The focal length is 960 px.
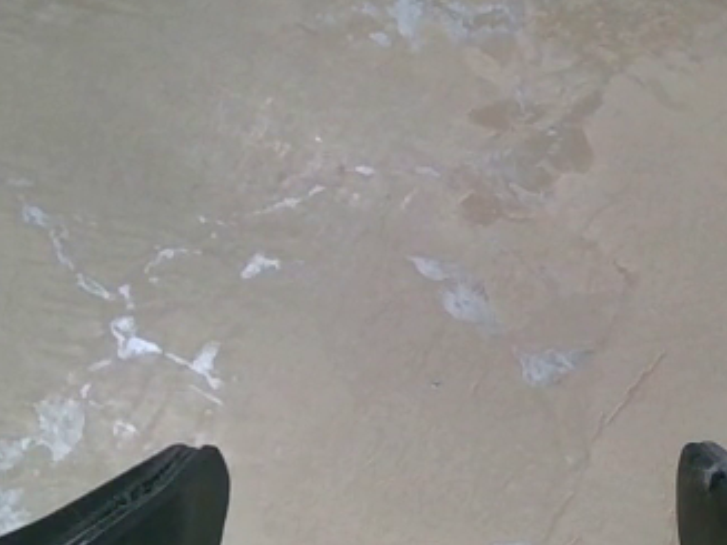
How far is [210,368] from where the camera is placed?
0.330 meters

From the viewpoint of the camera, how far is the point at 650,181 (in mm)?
357

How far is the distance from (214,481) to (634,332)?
0.230 m

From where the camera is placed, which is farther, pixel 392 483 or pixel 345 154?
pixel 345 154

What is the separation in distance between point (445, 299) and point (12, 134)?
0.159 meters

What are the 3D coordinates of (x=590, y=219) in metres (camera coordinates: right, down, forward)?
(0.085, -0.020, 0.351)

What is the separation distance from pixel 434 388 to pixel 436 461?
2.5 centimetres

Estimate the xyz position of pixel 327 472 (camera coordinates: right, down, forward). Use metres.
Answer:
(-0.011, 0.067, 0.323)

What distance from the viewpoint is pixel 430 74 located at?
36.2cm

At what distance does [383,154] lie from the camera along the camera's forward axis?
1.159 feet

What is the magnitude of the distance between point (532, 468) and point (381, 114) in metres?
0.140

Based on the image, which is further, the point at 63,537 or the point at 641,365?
the point at 641,365

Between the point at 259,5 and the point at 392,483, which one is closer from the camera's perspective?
the point at 392,483

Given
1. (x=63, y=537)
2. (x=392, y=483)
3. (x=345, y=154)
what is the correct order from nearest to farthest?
(x=63, y=537) < (x=392, y=483) < (x=345, y=154)

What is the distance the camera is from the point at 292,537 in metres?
0.317

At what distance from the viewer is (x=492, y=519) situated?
322mm

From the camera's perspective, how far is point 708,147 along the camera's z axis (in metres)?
0.362

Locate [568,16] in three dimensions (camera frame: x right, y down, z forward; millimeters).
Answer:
(81, -101, 372)

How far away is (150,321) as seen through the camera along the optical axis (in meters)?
0.333

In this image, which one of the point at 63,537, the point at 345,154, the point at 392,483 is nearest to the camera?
the point at 63,537

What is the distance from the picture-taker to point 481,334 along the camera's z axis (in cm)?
33.8

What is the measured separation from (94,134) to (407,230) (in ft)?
0.372

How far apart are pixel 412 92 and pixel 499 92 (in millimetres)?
33
